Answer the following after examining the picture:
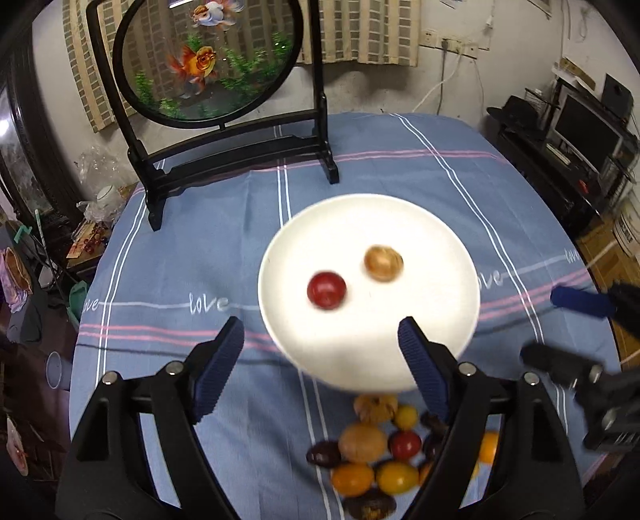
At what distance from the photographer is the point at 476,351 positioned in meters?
0.225

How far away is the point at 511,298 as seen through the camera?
0.255 meters

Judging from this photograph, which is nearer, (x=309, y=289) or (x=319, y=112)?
(x=309, y=289)

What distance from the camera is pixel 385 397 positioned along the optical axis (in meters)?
0.193

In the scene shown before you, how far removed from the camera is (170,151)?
13.73 inches

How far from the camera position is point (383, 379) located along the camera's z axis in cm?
20.9

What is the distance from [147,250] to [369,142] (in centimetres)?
47.3

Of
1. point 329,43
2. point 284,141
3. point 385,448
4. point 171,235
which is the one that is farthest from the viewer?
point 329,43

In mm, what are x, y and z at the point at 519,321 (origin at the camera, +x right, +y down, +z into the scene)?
(264, 89, 235)

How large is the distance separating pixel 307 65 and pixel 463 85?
0.756m

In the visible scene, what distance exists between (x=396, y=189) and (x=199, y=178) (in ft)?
1.184

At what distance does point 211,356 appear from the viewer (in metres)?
0.079

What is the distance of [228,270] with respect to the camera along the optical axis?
0.311m

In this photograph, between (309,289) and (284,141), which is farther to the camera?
(284,141)

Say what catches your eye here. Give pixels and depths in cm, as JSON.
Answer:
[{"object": "counter", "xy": [180, 260], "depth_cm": 32.6}, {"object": "white plate", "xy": [440, 256], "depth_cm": 29.1}]

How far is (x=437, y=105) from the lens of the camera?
0.918 m

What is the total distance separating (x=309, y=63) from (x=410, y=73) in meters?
0.461

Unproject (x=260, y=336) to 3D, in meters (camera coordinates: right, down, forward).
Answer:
(-0.066, 0.092, 0.258)
